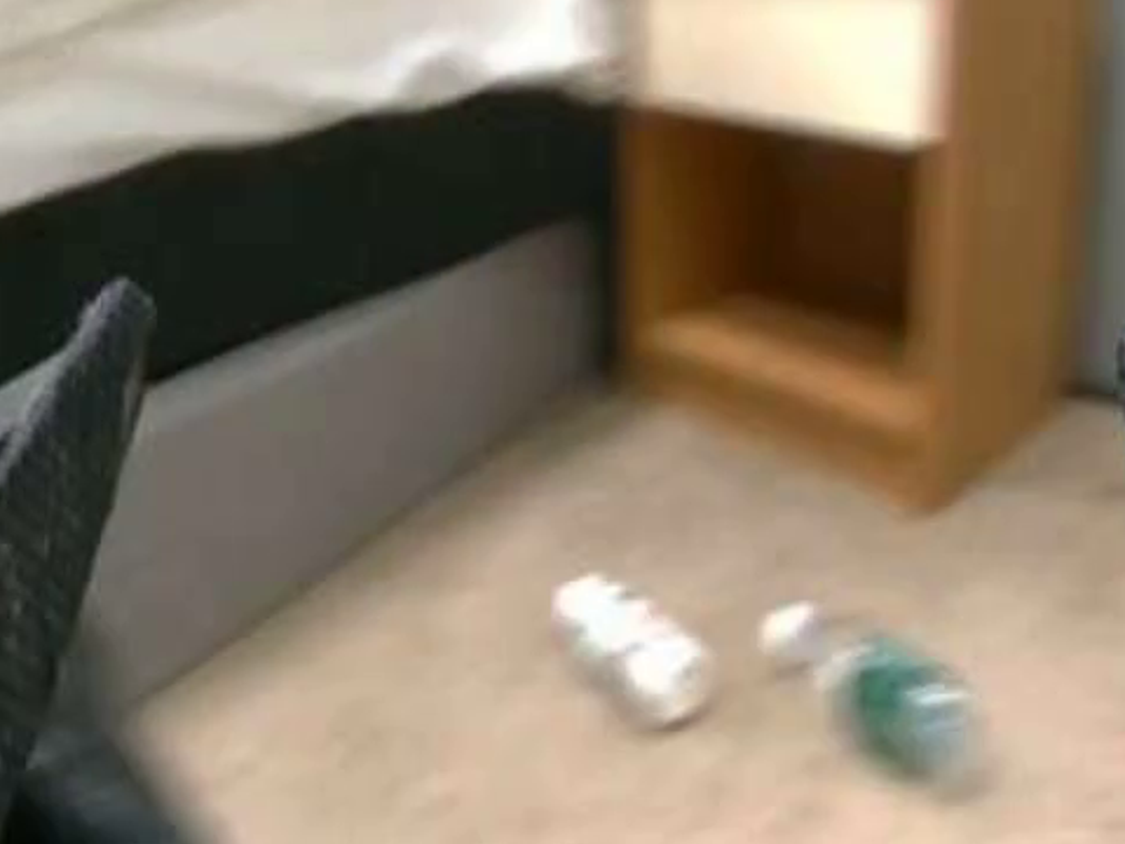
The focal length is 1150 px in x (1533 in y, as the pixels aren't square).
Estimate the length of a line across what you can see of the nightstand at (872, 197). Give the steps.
Real size ≈ 50.9 cm
Opposite edges: (621, 194), (1083, 200)
Apparent size = sqrt((1083 - 621)^2 + (200 - 194)^2) = 462 px
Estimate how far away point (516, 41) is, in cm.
111.2
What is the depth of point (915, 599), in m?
1.002
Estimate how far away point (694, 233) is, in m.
1.409
